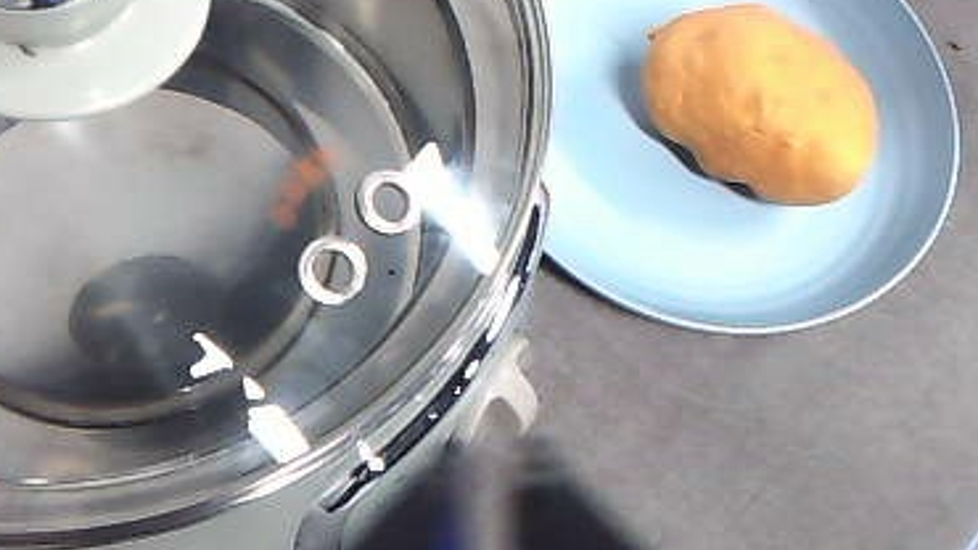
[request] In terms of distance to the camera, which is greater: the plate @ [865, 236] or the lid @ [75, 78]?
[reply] My answer is the plate.
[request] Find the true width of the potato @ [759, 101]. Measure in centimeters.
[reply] Approximately 6.4 cm.
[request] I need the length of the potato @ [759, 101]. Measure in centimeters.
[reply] I'd say 9.4 cm.
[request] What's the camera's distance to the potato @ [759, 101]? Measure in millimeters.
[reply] Depth: 439 mm.
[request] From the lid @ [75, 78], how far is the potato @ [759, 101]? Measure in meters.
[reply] Somewhere around 0.256 m.
